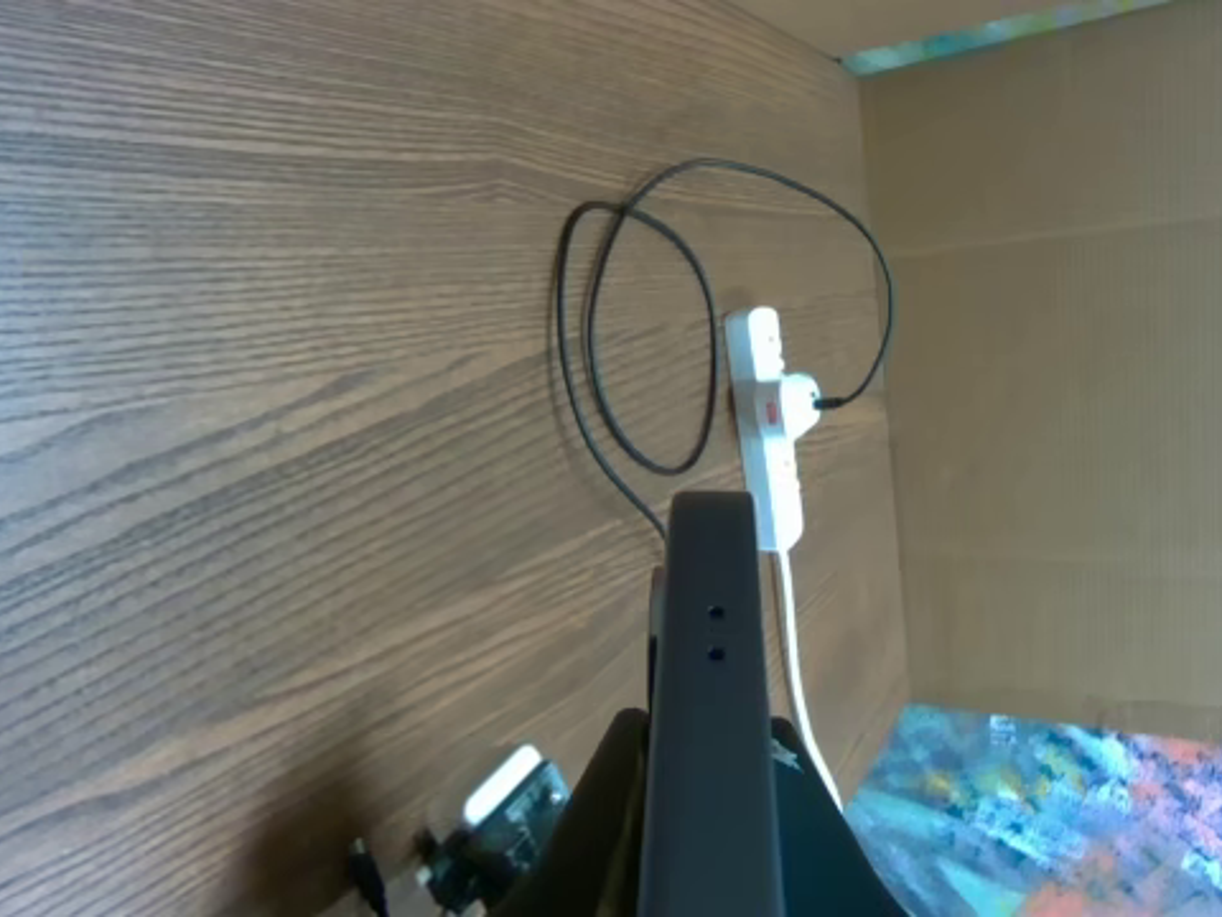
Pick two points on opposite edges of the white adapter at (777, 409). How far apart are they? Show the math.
True span ≈ 20.7 cm
Edges: (765, 306), (793, 544)
Span in the image = √((793 − 765)² + (544 − 306)²) = 240 px
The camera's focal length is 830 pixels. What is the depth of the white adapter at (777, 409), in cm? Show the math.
Distance = focal length × true span ÷ span in the image = 830 × 20.7 ÷ 240 = 71.6 cm
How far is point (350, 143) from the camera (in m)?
0.374
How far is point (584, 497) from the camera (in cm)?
51.7
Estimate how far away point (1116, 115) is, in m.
0.862
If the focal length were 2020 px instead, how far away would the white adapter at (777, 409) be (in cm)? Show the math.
Distance = focal length × true span ÷ span in the image = 2020 × 20.7 ÷ 240 = 174.2 cm
